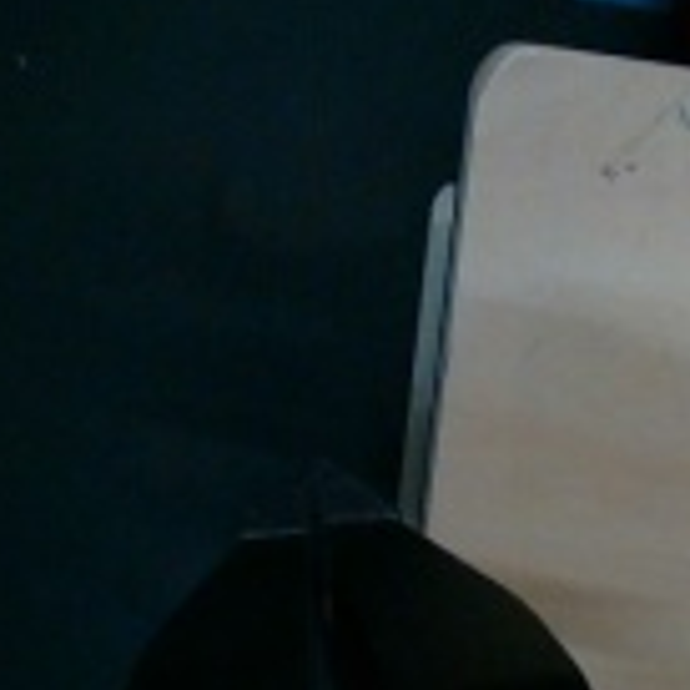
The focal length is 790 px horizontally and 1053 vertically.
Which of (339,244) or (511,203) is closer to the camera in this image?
(511,203)

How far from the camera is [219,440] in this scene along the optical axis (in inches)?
9.66

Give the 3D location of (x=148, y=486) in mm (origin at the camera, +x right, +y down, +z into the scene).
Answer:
(-62, 34, 246)

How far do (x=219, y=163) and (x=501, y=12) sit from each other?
9.3 cm

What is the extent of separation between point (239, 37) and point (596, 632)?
175 millimetres

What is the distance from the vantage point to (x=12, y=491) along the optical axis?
24.8 cm

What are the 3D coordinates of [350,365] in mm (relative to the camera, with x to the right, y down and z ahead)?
(1, 5, 244)

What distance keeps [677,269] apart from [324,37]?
14.3cm

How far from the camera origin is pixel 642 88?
0.134 meters

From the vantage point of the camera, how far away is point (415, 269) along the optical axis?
9.61 inches

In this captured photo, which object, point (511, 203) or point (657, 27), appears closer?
point (511, 203)

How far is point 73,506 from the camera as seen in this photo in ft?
0.810

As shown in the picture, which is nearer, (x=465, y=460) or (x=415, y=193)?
(x=465, y=460)

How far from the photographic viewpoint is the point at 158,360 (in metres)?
0.247

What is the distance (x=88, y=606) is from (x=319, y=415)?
0.088m

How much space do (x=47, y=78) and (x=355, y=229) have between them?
0.106 metres

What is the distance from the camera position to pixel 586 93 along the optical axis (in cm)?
13.5

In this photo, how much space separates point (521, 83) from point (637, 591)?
0.066 meters

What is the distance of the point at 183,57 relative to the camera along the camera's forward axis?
0.814ft

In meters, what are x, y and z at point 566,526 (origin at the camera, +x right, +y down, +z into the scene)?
(0.037, 0.023, 0.133)

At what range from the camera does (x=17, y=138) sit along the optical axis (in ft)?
0.820
